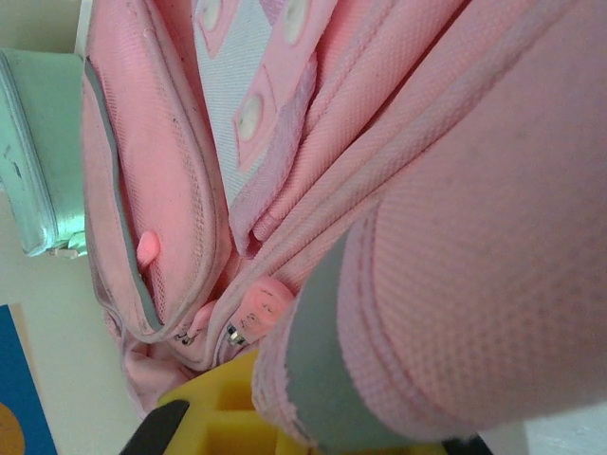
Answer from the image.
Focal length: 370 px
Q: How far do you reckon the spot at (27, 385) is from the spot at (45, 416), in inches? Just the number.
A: 2.3
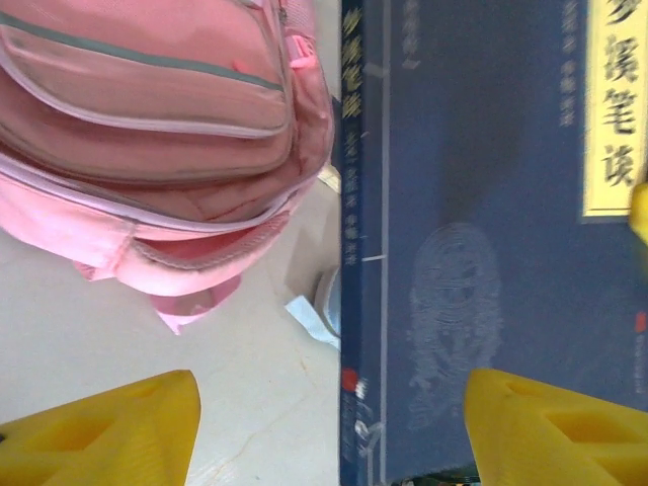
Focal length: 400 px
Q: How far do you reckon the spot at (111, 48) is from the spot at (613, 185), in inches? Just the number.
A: 11.3
